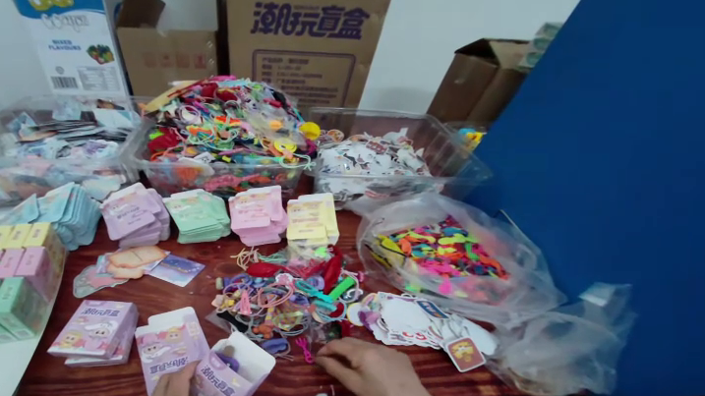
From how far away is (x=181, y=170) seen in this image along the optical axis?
0.545m

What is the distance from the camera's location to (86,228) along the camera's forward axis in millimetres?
431

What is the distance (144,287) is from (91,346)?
0.143 m

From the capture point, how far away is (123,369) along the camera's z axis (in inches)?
10.37

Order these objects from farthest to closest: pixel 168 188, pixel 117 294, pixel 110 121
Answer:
pixel 110 121 > pixel 168 188 > pixel 117 294

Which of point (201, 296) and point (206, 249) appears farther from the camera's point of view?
point (206, 249)

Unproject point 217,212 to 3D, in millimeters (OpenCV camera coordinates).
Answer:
(-227, 26, 507)

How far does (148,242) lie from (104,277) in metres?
0.105

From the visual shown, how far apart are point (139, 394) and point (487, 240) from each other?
0.563 meters

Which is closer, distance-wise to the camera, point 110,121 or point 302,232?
point 302,232

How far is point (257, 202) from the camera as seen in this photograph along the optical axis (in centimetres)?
52.6

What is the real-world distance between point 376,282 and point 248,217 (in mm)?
255

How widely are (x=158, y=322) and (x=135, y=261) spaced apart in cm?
15.7

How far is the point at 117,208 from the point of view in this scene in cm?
46.4

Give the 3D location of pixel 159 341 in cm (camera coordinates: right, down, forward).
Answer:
(-23.7, 23.4, 30.4)

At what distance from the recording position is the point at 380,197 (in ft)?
2.219

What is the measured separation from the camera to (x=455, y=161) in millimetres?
812

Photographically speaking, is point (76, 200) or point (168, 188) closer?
point (76, 200)

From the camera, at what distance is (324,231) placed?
1.712 ft

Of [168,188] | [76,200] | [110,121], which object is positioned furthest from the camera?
[110,121]

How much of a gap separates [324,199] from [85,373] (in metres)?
0.505

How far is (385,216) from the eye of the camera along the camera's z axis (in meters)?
0.519

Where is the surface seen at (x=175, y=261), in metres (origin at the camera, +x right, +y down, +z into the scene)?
(-0.285, 0.128, 0.447)
